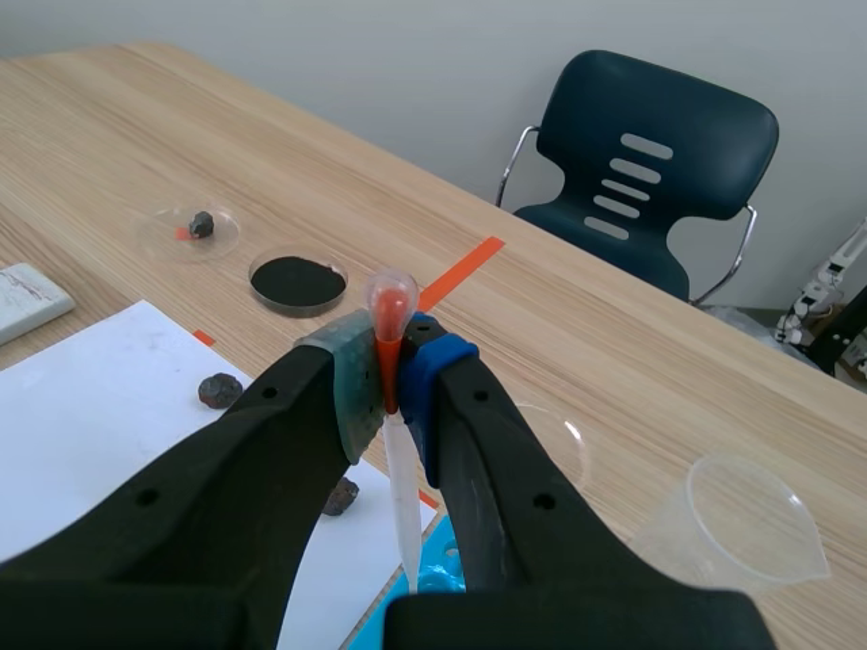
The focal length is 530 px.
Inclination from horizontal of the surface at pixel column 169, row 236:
0 deg
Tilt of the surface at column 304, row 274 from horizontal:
1 deg
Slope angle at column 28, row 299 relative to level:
6 deg
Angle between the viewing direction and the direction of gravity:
47 deg
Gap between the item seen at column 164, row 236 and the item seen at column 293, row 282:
3.0 cm
